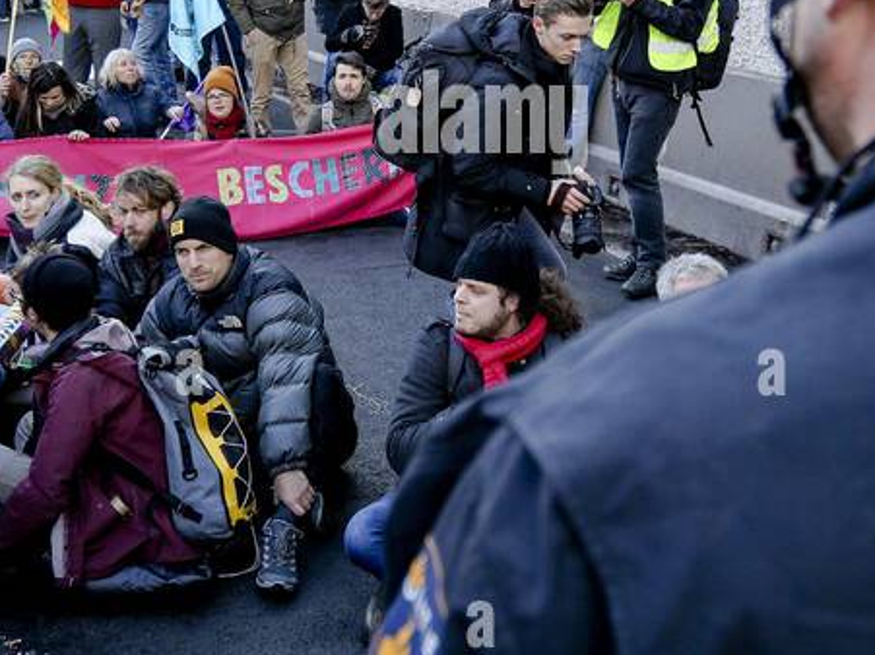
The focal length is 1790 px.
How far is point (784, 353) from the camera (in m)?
1.001
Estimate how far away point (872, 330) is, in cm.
100.6
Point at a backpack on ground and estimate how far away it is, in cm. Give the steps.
Location: (202, 446)
Edge pixels: (171, 342), (229, 543)
Size in pixels = √((229 − 171)² + (543 − 342)²) = 209 px
True size ≈ 38.2 cm
Distance from the camera = focal length × true size ÷ size in pixels = 1790 × 38.2 ÷ 209 = 327.2 cm
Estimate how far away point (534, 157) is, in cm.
400.8
